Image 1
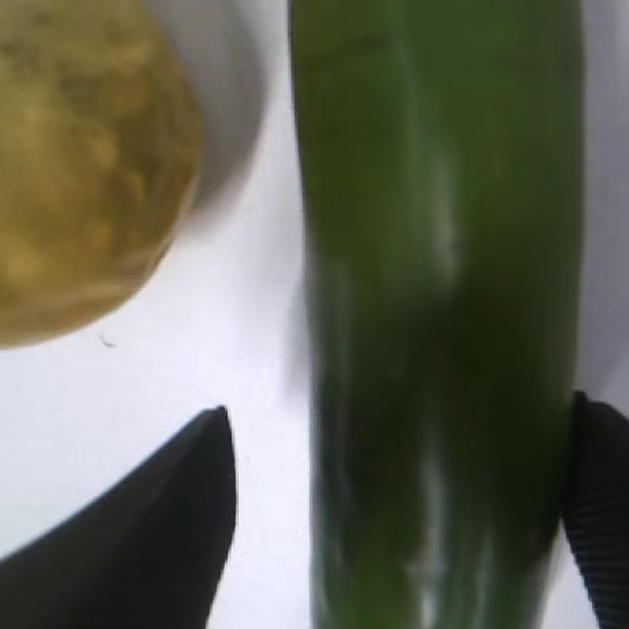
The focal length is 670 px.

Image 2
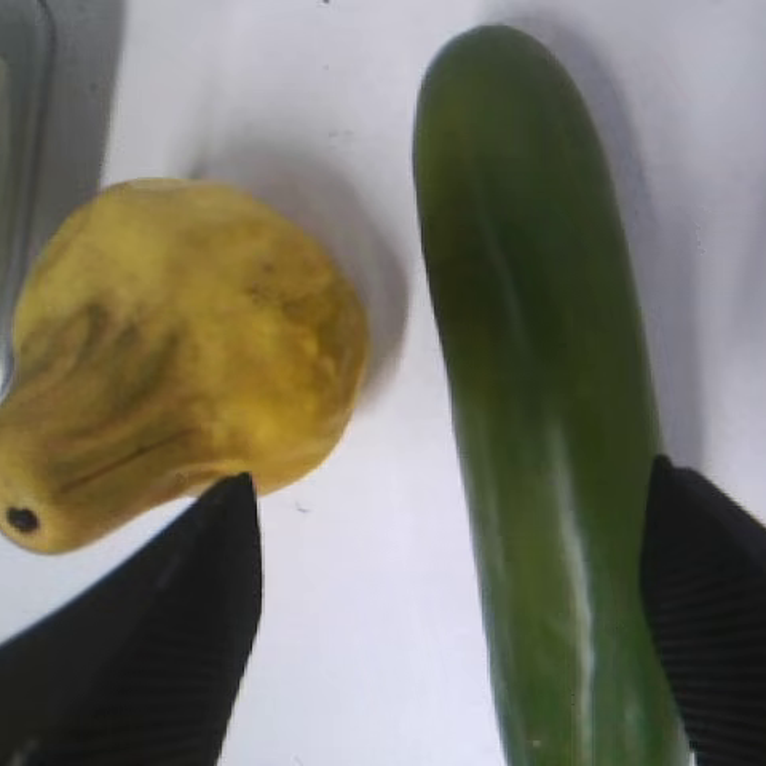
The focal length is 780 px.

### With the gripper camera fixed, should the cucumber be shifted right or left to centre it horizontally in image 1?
left

